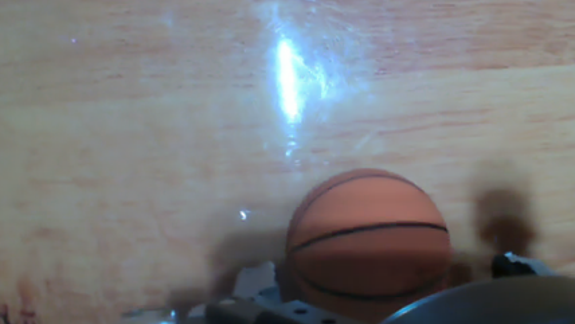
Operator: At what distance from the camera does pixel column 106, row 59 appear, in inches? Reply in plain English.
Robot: Roughly 10.4 inches.
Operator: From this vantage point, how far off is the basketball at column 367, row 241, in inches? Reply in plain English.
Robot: Depth: 8.2 inches.
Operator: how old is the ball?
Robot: I can't tell its age from a photo.
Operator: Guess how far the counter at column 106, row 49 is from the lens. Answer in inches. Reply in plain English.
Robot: About 10.4 inches from the camera.
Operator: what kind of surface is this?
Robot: light wood-grain surface
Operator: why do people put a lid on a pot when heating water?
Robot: It traps heat and steam, so the water boils sooner.
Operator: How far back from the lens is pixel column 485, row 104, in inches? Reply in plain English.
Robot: It's roughly 10.6 inches from the lens.
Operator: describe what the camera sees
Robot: An orange ball with black lines, like a small basketball, sits on a light wood-grain surface near the bottom of the view. There's a bright glare spot above it, and dark and grey parts, probably of the gripper, show along the bottom edge.
